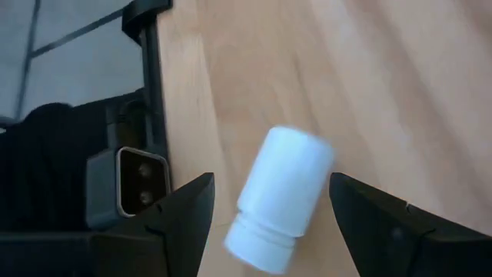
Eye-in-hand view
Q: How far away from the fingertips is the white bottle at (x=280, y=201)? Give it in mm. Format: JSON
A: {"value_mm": 14}
